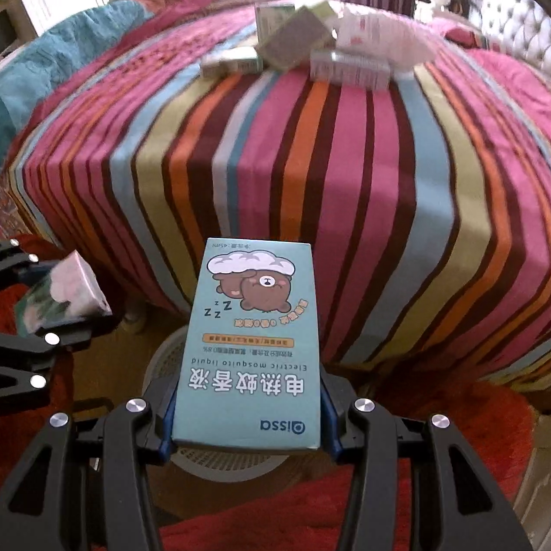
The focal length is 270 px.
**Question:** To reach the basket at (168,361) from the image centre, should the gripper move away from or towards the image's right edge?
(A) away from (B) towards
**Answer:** A

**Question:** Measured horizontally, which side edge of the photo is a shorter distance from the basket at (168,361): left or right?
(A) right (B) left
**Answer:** B

